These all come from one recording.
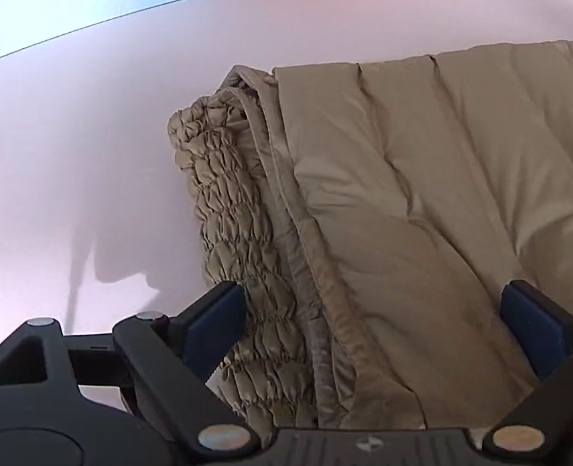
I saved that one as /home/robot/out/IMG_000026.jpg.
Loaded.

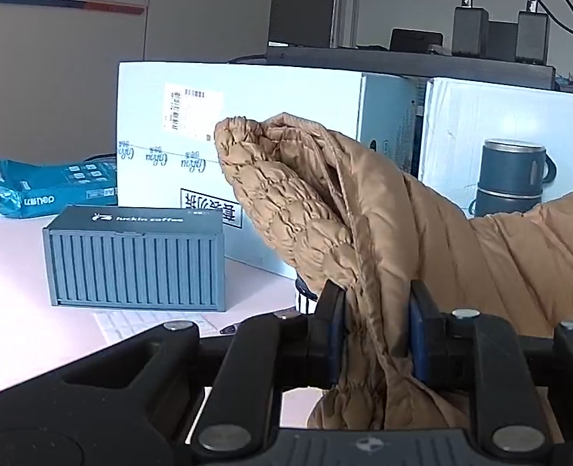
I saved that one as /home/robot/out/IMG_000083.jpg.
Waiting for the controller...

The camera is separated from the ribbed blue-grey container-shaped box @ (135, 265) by 21.7 inches.
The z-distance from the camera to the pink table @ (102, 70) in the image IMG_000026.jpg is 14.2 inches.
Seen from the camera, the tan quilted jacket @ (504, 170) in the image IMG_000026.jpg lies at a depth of 6.5 inches.
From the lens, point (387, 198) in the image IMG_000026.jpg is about 6.3 inches away.
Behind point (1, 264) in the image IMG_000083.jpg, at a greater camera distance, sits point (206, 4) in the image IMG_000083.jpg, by 84.3 inches.
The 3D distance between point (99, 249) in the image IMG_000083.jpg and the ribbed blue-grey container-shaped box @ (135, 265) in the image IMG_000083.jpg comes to 1.8 inches.
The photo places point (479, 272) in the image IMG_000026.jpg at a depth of 5.7 inches.
